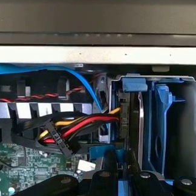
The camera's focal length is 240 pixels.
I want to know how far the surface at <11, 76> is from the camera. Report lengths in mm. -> 217 millimetres
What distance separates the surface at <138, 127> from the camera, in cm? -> 17.5 centimetres
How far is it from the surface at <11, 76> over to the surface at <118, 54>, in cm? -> 11.4 centimetres
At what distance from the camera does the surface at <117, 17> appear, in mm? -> 145 millimetres
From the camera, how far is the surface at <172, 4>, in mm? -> 145 millimetres
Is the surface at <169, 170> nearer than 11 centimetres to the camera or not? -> nope
